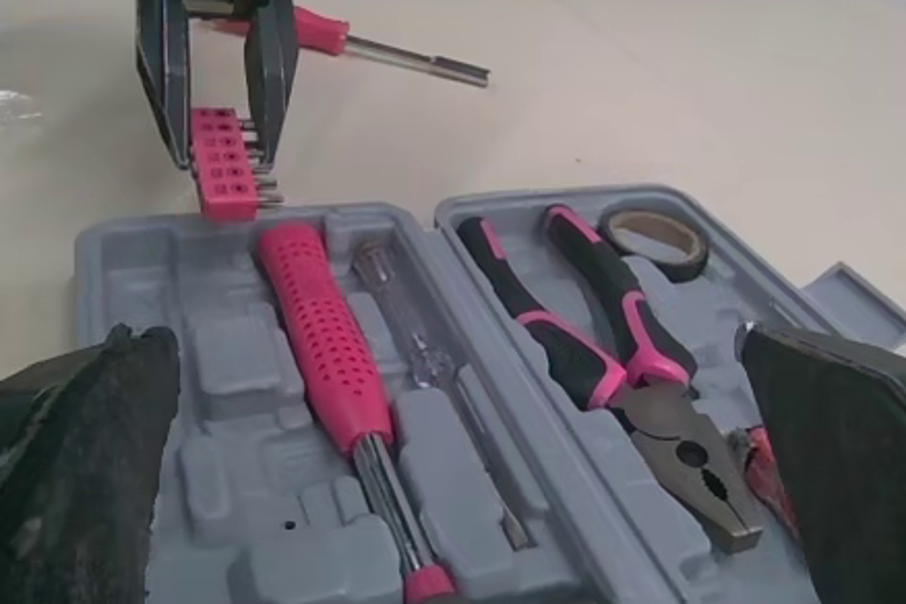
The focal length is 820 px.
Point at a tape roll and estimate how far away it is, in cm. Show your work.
Position in the image: (652, 236)
Opposite edges: (615, 215), (704, 266)
Apparent size = √((704 - 615)² + (266 - 215)²) = 103 px
True size ≈ 4.2 cm
Depth = focal length · true size / apparent size = 820 · 4.2 / 103 = 33.4 cm
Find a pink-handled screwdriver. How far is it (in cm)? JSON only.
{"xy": [321, 34], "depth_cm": 47.0}
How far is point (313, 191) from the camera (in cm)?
34.9
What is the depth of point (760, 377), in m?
0.098
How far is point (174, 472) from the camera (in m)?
0.209
